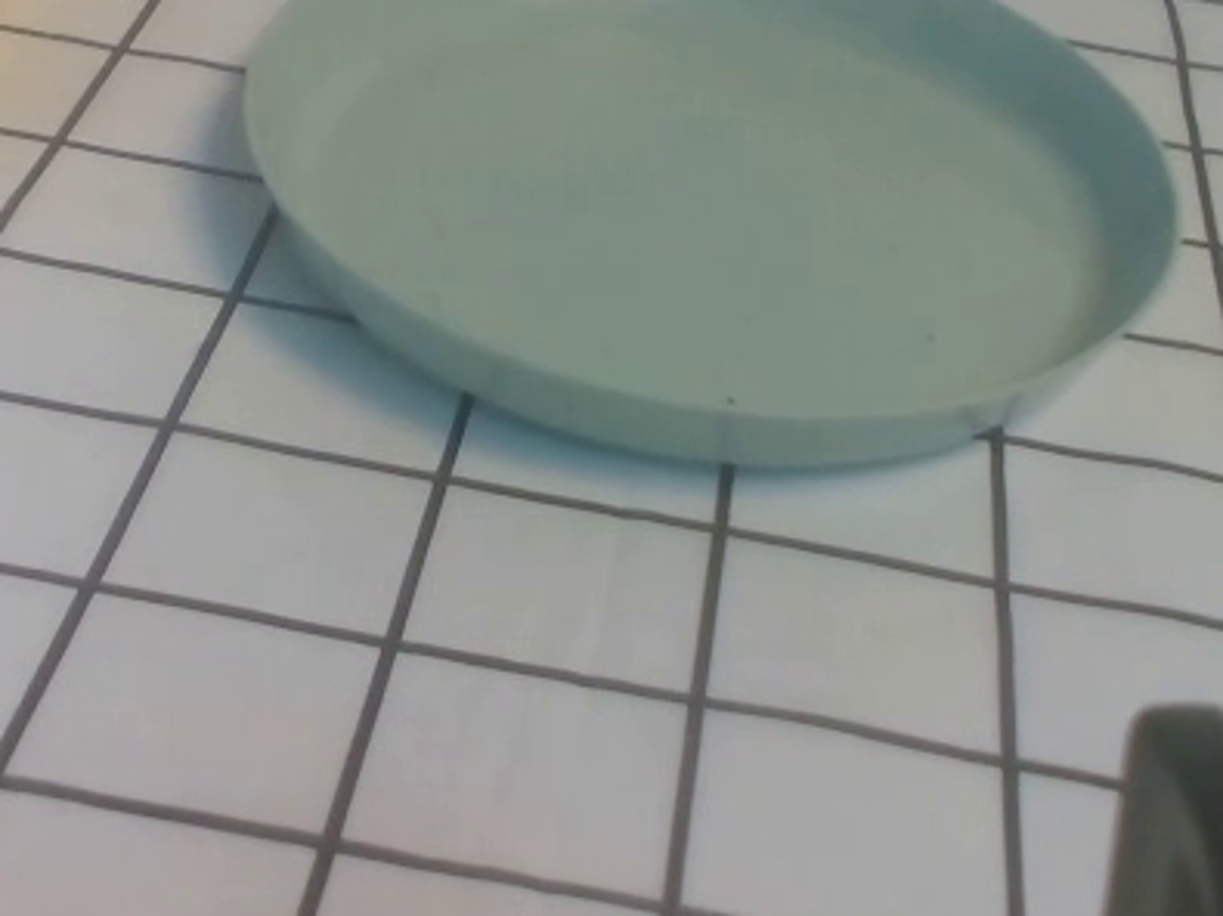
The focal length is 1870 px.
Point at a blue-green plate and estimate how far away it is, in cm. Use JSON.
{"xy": [682, 184], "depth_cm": 40.6}
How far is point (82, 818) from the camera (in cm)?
27.4
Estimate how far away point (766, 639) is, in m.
0.314
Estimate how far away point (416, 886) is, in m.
0.269
